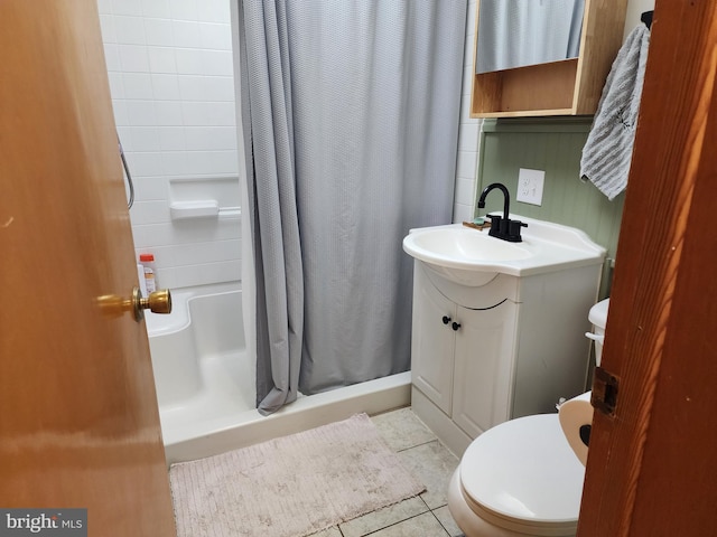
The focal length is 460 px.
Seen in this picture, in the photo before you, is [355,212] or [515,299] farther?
[355,212]

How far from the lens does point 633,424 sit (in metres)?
0.49

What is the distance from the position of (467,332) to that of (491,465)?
1.82ft

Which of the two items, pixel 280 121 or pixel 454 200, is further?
pixel 454 200

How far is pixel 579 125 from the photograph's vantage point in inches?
60.4

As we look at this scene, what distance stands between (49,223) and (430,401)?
1699mm

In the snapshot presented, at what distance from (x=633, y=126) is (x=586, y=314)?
0.63m

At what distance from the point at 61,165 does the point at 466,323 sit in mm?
1357

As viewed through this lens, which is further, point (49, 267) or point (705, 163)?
point (49, 267)

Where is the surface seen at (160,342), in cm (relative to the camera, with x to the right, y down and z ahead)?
(-89, 34, 210)

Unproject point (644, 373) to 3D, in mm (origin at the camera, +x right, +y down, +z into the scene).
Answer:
(287, 105, 466)

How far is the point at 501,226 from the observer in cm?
172

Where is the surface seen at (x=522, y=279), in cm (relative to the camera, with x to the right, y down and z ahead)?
(50, 3, 141)

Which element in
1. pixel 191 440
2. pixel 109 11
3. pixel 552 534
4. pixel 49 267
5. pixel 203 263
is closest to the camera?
pixel 49 267

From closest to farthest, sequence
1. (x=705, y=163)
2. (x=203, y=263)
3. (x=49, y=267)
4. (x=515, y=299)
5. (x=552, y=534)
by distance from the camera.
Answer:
(x=705, y=163), (x=49, y=267), (x=552, y=534), (x=515, y=299), (x=203, y=263)

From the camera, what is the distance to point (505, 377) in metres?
1.52

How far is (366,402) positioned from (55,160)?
5.69 ft

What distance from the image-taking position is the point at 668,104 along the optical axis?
0.42m

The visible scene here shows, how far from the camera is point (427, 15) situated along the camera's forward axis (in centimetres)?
185

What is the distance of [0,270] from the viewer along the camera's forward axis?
14.7 inches

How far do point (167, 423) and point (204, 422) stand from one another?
10.9 inches

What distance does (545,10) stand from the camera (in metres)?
1.54

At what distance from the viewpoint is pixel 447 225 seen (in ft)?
6.56
